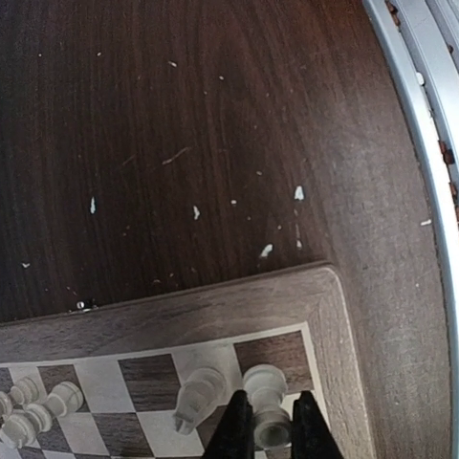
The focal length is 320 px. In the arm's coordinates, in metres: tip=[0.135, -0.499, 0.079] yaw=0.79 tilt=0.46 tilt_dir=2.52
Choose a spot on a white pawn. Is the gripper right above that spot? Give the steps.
White pawn: at (19, 430)
Going straight down, the gripper lands at: (273, 405)
Gap right in the picture ≈ -0.110 m
Gap up in the picture ≈ -0.032 m
Picture right, in the arm's axes = (cos(yaw), sin(yaw)) = (cos(0.79), sin(0.79)) = (0.704, 0.710)
Picture up, in the arm's axes = (-sin(yaw), cos(yaw)) = (-0.710, 0.704)
Move = gap right × picture right + gap up × picture up = -0.110 × (0.704, 0.710) + (-0.032) × (-0.710, 0.704) = (-0.055, -0.101) m
New position = tip + move = (0.135, -0.499) + (-0.055, -0.101) = (0.080, -0.600) m
Length of the move = √((-0.055)² + (-0.101)²) = 0.115 m
Lined up (within 0.02 m)? 0.115 ≥ 0.02, so no
